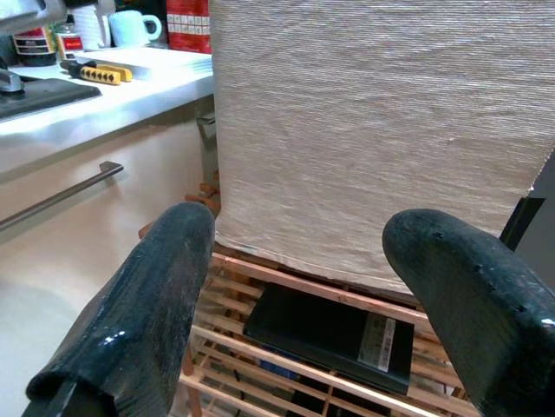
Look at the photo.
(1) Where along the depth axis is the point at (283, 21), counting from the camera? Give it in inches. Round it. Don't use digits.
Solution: Twelve inches.
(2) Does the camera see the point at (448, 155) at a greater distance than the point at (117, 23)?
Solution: No.
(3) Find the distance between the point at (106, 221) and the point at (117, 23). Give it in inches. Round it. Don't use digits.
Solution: Twenty-one inches.
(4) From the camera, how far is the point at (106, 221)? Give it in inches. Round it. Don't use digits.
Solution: Twenty-one inches.
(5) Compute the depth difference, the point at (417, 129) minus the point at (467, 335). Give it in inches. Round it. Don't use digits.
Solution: Nine inches.
